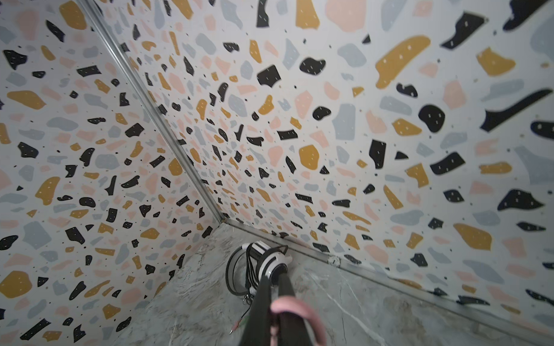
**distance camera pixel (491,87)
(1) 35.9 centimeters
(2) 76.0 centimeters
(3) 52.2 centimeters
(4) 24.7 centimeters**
4

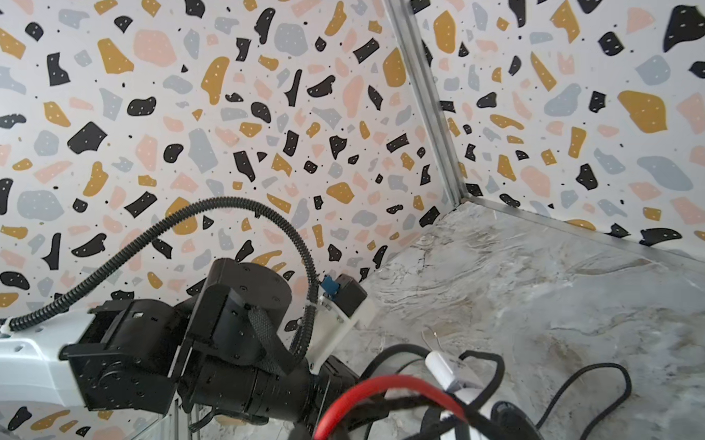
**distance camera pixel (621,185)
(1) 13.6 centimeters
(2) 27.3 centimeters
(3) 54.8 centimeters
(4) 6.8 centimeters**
3

